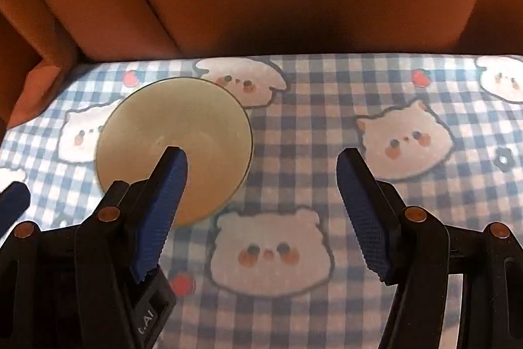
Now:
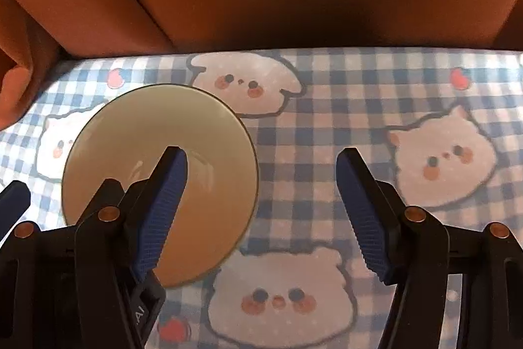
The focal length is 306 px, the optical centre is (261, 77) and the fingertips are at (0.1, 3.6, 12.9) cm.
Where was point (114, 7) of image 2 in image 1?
[134, 17]
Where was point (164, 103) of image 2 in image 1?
[179, 93]
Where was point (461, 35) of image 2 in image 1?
[423, 41]
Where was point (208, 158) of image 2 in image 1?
[214, 135]
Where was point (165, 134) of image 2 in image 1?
[180, 118]
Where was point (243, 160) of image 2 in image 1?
[242, 139]
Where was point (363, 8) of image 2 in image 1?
[341, 18]
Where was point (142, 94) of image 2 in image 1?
[160, 86]
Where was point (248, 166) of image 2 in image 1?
[245, 144]
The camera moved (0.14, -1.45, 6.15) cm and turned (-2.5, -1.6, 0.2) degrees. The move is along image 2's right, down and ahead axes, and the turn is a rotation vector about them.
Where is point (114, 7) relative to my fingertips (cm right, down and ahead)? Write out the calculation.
Match in image 1: (134, 17)
Lens distortion: too large to triangulate
Depth ≈ 23.2 cm
Right of the camera ≈ -12.4 cm
Down from the camera ≈ -5.9 cm
Offset = (right, down, depth) - fingertips = (-12.4, -5.9, 23.2) - (0.1, 3.6, 12.9) = (-12.5, -9.5, 10.3) cm
Between the fingers? no
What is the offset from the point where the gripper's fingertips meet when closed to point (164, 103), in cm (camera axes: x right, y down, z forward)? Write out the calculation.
Match in image 1: (179, 93)
Lens distortion: too large to triangulate
Depth ≈ 18.8 cm
Right of the camera ≈ -6.2 cm
Down from the camera ≈ 1.7 cm
Offset = (right, down, depth) - fingertips = (-6.2, 1.7, 18.8) - (0.1, 3.6, 12.9) = (-6.3, -1.9, 5.9) cm
Between the fingers? no
